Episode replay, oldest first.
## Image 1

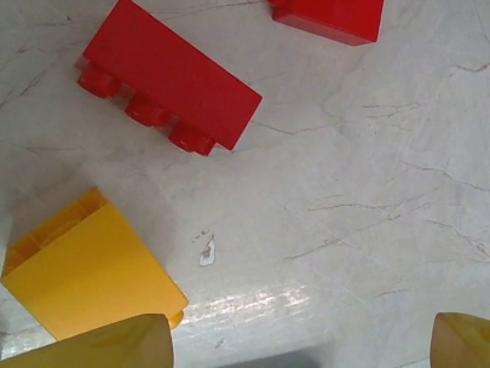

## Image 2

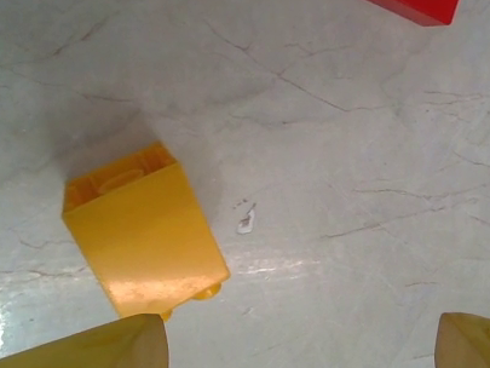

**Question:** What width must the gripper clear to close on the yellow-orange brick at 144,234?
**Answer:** 0.031 m

